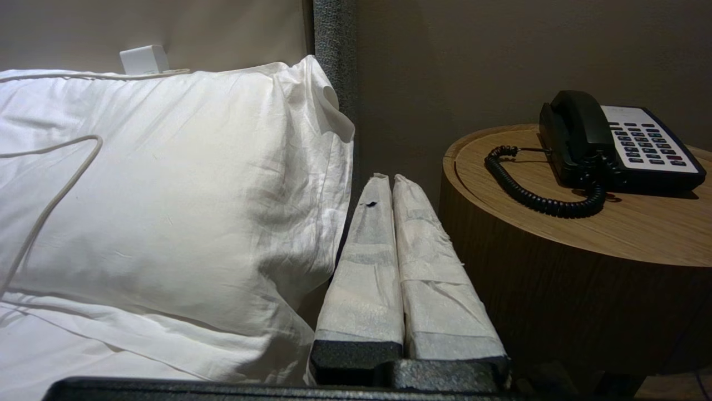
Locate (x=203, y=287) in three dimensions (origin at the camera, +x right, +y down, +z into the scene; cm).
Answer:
(-12.9, 6.6, 29.4)

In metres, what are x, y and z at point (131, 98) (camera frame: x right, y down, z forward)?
(-0.293, -0.138, 0.455)

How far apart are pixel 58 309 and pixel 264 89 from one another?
1.064 ft

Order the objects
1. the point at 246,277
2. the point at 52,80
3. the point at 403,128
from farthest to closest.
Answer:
the point at 403,128 > the point at 52,80 > the point at 246,277

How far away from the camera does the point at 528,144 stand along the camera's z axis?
59.7 centimetres

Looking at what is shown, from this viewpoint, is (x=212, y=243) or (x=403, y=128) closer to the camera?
(x=212, y=243)

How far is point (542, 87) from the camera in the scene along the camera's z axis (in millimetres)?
723

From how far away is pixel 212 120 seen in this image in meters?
0.415

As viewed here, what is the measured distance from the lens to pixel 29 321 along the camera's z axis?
0.978 feet

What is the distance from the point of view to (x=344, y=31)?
1.712ft

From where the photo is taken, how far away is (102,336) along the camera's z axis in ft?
0.928

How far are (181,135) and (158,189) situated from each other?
8.5 cm

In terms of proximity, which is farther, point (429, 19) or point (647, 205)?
point (429, 19)

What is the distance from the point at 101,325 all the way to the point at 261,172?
19.1 cm

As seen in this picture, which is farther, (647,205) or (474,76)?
(474,76)

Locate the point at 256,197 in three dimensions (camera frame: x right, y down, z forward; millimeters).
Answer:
(-102, -9, 353)

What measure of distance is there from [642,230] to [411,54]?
1.617ft

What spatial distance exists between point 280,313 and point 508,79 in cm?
64.3

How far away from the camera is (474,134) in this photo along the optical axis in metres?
0.628

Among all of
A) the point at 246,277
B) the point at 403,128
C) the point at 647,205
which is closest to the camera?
the point at 246,277

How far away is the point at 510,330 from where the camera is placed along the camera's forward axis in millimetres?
449

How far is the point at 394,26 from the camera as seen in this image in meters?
0.681

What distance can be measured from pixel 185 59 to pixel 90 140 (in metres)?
0.238
